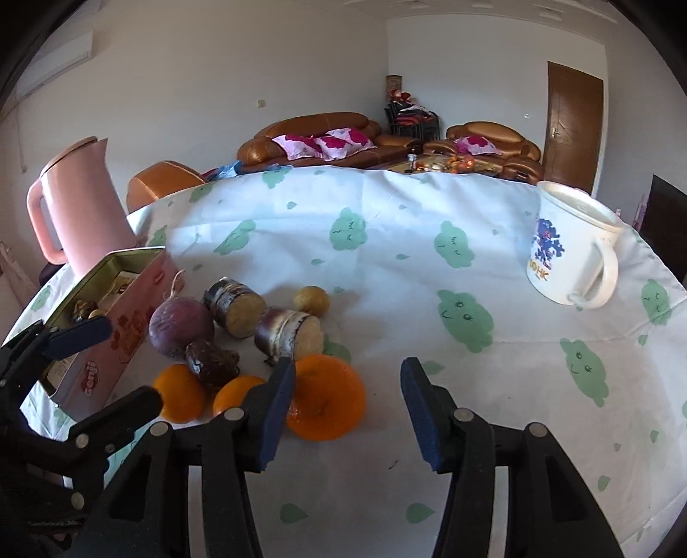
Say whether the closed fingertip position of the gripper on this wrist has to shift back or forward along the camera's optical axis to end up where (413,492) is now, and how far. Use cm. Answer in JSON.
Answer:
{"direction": "back", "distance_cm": 2.7}

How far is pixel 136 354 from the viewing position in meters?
0.18

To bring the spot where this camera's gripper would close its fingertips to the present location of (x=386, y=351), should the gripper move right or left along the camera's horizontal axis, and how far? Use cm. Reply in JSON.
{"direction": "right", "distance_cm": 2.5}

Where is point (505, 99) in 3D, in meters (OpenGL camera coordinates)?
(2.223, 2.754, -2.415)

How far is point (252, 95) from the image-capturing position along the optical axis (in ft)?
6.71

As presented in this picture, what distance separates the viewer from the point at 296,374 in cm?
12.0

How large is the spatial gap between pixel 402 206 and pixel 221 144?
2.62 meters

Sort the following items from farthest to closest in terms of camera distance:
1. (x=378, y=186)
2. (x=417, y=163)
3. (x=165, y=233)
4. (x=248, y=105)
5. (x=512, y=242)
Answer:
(x=248, y=105)
(x=417, y=163)
(x=165, y=233)
(x=378, y=186)
(x=512, y=242)

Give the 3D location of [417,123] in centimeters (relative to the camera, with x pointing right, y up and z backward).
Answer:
(99.9, 242.4, -303.4)

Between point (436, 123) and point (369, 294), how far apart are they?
4.18 meters

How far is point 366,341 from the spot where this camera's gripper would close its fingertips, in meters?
0.05

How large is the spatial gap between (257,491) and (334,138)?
288.4 cm

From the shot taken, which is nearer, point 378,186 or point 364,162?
point 378,186

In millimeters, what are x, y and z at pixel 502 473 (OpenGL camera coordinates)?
(84, -97, -100)

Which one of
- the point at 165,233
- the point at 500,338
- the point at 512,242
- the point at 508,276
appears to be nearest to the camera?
the point at 500,338

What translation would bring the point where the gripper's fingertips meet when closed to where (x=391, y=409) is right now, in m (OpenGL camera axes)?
(0.025, -0.030, -0.012)

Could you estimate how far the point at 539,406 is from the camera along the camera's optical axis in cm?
12.5

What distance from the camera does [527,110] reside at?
2.30 m

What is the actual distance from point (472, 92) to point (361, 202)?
4110mm

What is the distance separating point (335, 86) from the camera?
2.68 m

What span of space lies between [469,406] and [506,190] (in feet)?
0.90

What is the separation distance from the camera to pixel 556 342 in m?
0.16

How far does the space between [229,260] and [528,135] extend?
413.0 cm

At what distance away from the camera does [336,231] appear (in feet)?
1.00

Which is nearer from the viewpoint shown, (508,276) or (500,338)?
(500,338)

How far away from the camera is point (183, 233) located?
337mm

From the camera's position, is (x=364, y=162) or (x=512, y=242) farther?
(x=364, y=162)
